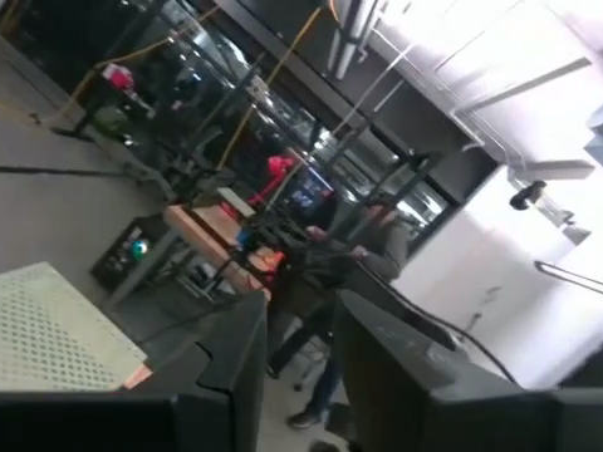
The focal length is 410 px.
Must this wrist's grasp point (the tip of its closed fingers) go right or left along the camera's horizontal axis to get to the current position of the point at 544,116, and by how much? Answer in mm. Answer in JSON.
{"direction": "right", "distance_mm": 2045}

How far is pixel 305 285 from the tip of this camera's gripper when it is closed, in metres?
0.89

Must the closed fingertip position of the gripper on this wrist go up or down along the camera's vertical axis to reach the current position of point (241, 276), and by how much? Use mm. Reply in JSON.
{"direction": "down", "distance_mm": 214}

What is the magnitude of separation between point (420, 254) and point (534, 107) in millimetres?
1816

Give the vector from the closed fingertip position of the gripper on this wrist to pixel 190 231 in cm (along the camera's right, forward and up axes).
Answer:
(-51.4, 172.9, -0.6)

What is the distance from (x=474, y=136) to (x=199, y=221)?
141.16 inches

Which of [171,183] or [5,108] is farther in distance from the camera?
[171,183]

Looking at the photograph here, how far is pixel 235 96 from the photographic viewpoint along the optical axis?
14.214 ft

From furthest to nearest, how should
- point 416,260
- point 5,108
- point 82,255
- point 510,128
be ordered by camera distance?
1. point 416,260
2. point 510,128
3. point 5,108
4. point 82,255

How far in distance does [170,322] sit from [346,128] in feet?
9.96

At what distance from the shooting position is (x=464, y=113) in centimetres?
439.7

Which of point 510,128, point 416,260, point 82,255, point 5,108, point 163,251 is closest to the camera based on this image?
point 163,251

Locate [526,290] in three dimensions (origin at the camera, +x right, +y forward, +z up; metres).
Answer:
(2.311, 4.378, -0.668)

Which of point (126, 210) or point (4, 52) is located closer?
point (126, 210)

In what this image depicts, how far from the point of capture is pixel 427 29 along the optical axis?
12.167ft

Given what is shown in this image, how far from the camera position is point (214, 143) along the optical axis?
4339mm

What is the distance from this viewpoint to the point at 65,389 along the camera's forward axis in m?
0.45

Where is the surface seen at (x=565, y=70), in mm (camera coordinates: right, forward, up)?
(1837, 2997, 1083)

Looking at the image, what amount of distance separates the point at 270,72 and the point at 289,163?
6.808 ft

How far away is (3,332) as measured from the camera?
436mm

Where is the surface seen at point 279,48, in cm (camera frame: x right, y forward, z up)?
(-24.4, 438.1, 191.2)

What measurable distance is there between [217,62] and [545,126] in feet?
10.52

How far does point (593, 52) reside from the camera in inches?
105.97

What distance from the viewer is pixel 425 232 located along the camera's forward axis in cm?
473.4

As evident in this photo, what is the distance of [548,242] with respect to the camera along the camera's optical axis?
438.6 cm

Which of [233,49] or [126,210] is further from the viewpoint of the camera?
[233,49]

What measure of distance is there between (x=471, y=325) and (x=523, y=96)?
2324 millimetres
